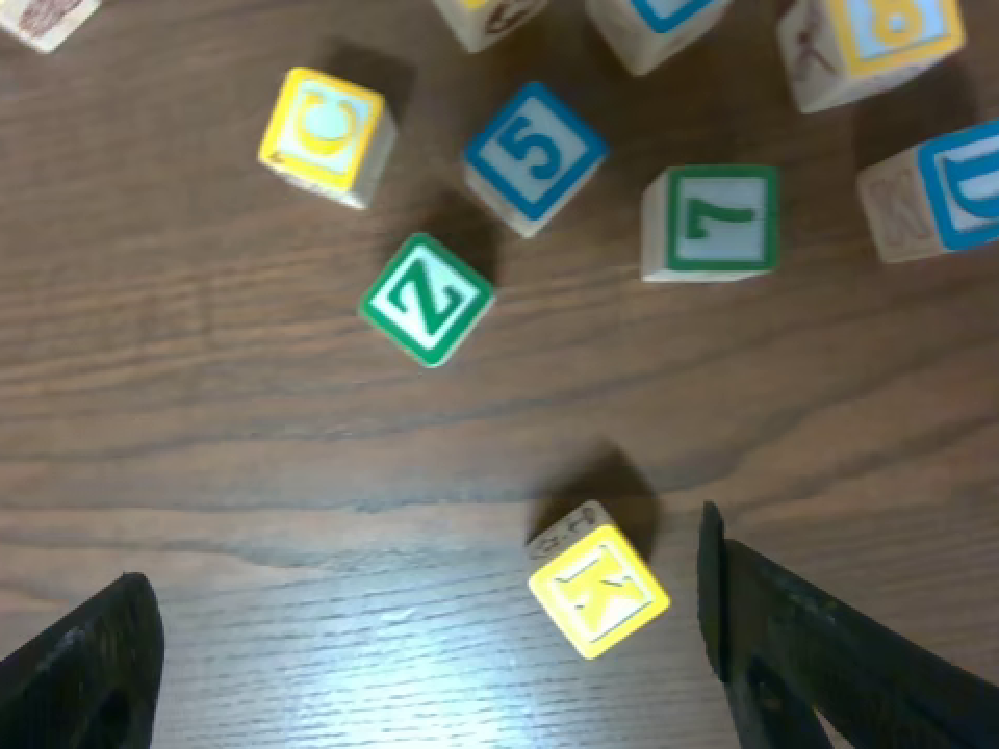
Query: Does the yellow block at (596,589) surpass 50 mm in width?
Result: no
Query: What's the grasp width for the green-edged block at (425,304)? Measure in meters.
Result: 0.030 m
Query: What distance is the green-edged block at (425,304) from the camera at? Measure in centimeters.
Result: 19.7 cm
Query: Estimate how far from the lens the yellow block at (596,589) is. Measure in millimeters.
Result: 195 mm
